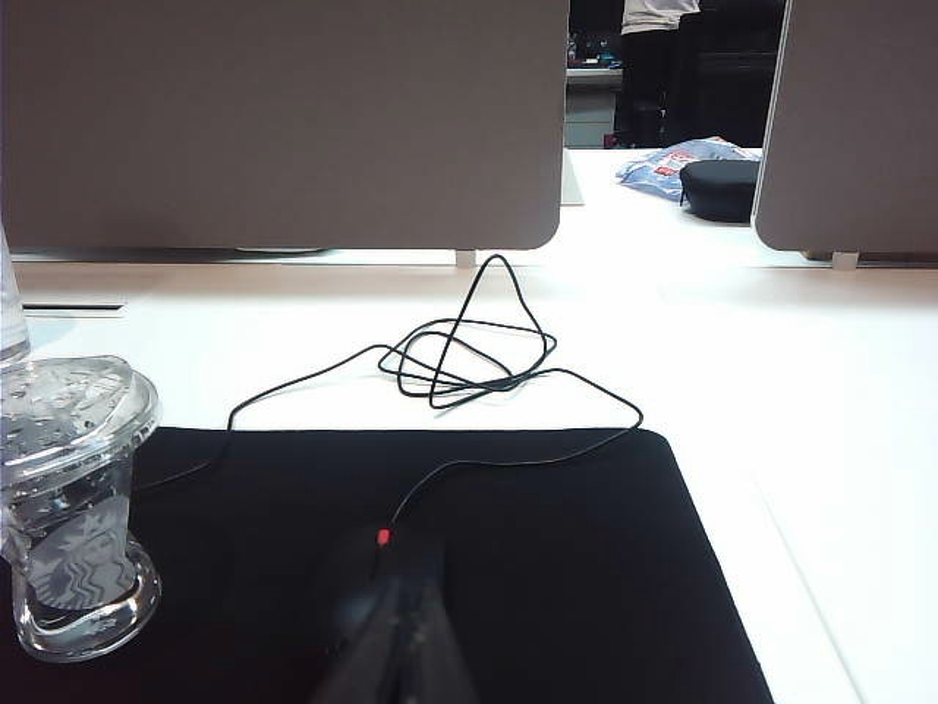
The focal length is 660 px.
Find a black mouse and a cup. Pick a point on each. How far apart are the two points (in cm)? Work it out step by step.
Black mouse: at (367, 578), depth ≈ 28.1 cm
Cup: at (66, 505), depth ≈ 23.8 cm
Gap across the image ≈ 10.8 cm
Depth gap = 28.1 - 23.8 = 4.3 cm
Distance = sqrt(gap across the image^2 + depth gap^2) = sqrt(10.8^2 + 4.3^2) = 11.6 cm
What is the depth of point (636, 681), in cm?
26.6
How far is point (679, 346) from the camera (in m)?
0.545
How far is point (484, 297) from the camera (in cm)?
65.5
